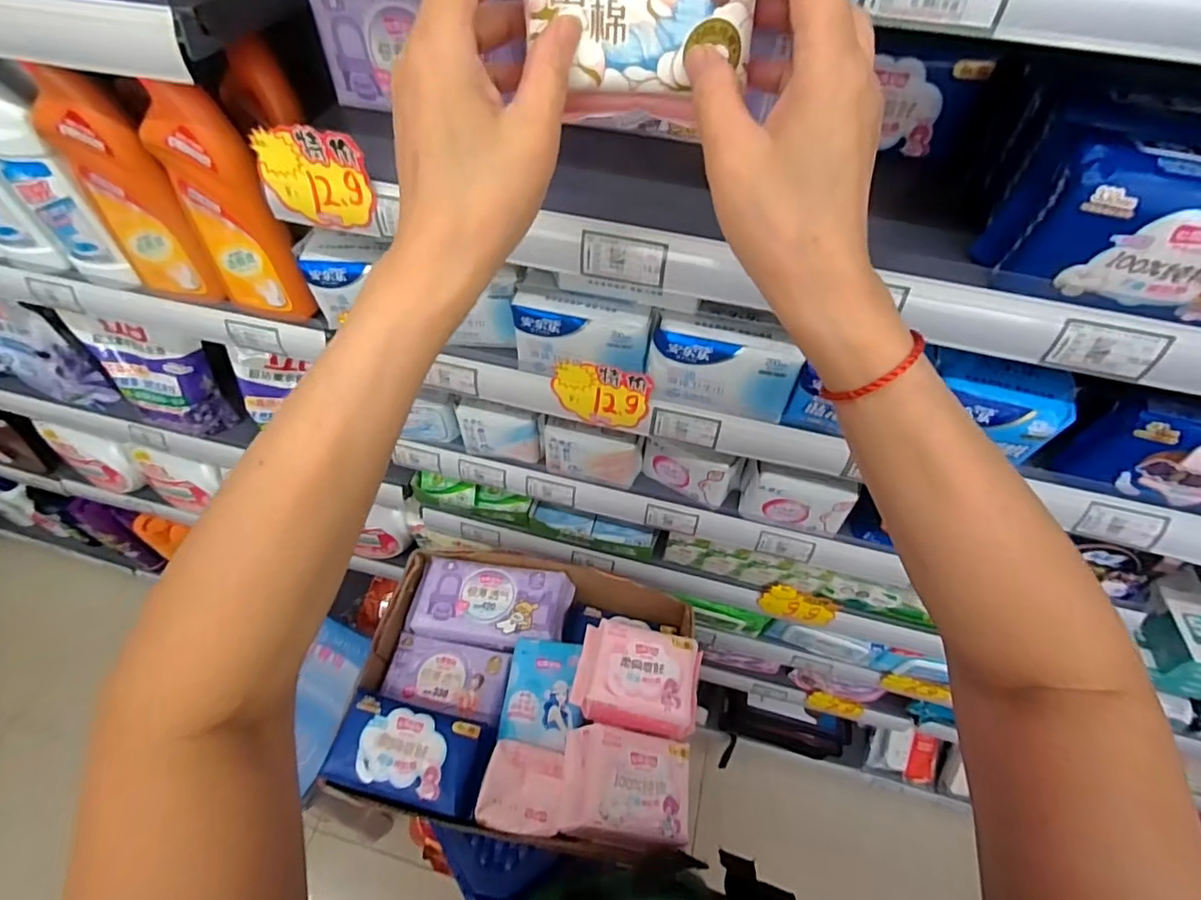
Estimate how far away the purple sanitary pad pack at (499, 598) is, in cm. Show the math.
Edge pixels: (414, 596), (566, 615)
True size: about 19.3 cm
Apparent size = sqrt((566 - 414)^2 + (615 - 596)^2) = 153 px
Focal length: about 580 px
Depth = focal length * true size / apparent size = 580 * 19.3 / 153 = 73.2 cm
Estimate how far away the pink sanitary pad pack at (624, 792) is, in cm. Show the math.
Edge pixels: (562, 785), (689, 785)
True size: about 11.8 cm
Apparent size = 689 - 562 = 127 px
Depth = focal length * true size / apparent size = 580 * 11.8 / 127 = 53.9 cm
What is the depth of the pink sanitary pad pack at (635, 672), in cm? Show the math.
Edge pixels: (574, 674), (697, 700)
True size: about 12.9 cm
Apparent size = sqrt((697 - 574)^2 + (700 - 674)^2) = 126 px
Depth = focal length * true size / apparent size = 580 * 12.9 / 126 = 59.4 cm
